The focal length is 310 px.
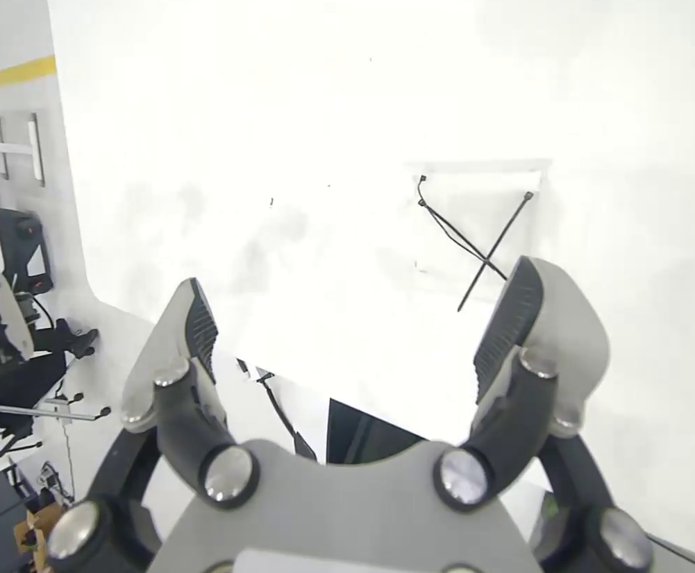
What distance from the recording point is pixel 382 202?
0.873ft

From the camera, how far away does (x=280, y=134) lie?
0.302m

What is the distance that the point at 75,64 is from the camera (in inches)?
18.12

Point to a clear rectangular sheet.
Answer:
(475, 184)

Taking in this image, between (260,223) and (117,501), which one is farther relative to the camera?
(260,223)

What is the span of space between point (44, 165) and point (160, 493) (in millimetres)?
2484

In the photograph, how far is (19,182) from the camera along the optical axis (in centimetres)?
244.1

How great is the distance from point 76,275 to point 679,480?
3.061 m

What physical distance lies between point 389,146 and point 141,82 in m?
0.378

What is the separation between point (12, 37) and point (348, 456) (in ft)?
11.023

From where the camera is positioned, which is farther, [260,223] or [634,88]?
[260,223]

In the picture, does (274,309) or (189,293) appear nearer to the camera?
(189,293)

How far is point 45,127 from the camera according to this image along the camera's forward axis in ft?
6.669

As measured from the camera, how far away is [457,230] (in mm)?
240

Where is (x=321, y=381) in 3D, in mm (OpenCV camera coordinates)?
(-28, 103, 357)

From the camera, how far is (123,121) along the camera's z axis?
0.431m

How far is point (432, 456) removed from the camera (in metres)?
0.065

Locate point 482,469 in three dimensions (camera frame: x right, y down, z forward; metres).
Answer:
(0.027, 0.036, 0.066)
